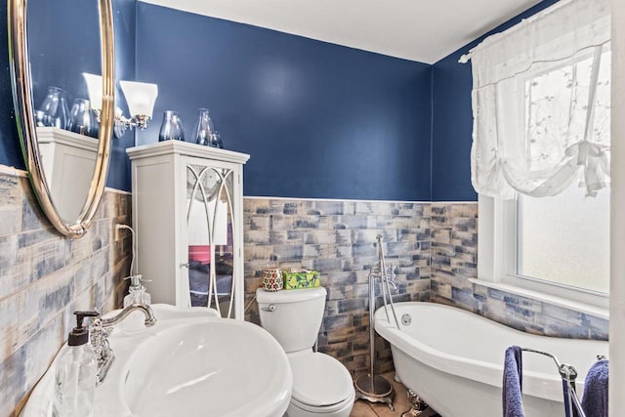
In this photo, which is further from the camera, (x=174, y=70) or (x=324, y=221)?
(x=324, y=221)

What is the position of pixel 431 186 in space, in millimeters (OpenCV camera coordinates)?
(999, -189, 2674)

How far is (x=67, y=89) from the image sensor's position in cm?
85

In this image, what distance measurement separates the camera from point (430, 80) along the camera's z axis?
268cm

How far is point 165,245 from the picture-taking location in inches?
62.0

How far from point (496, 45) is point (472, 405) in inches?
80.6

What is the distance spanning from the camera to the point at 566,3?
1621 millimetres

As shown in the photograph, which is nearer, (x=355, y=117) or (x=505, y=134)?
(x=505, y=134)

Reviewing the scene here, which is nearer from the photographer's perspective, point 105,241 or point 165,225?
point 105,241

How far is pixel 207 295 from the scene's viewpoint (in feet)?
5.56

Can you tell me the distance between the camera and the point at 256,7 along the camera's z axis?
1.95 meters

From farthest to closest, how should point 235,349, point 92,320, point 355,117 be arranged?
point 355,117 > point 235,349 > point 92,320

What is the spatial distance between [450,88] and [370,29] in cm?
81

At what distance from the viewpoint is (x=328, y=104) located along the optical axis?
235 centimetres

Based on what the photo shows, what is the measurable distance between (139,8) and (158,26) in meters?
0.15

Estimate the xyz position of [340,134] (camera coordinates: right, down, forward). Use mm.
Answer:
(209, -558, 2387)

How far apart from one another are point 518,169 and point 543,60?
1.97 feet

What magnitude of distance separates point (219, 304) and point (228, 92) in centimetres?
133

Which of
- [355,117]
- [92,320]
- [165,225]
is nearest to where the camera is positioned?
[92,320]

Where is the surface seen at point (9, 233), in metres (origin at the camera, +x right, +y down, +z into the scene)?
(-0.56, 0.05, 0.58)

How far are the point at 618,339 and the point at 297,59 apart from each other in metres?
2.33

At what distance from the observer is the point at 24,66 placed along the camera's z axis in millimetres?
596

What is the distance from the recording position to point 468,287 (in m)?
2.30
